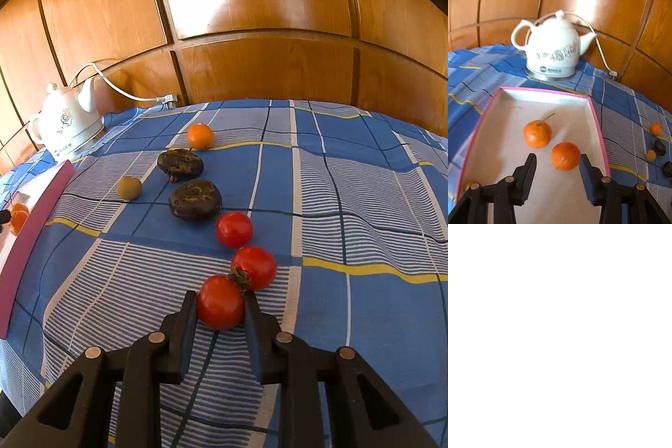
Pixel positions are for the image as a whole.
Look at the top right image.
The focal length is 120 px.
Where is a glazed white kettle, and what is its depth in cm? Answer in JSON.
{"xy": [552, 50], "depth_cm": 24.1}
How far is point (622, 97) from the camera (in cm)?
33.3
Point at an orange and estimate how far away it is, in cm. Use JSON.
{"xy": [565, 156], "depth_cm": 14.2}
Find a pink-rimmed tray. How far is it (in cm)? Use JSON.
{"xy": [595, 123], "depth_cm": 19.6}
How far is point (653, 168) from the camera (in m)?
0.19
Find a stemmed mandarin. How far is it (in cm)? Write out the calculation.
Position in the image: (537, 134)
Edge pixels: (537, 119), (546, 145)
Span in pixels = sqrt((546 - 537)^2 + (145 - 119)^2) = 28 px
Physical span: about 3.9 cm
Depth = focal length * physical span / span in pixels = 120 * 3.9 / 28 = 16.7 cm
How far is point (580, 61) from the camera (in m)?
0.42
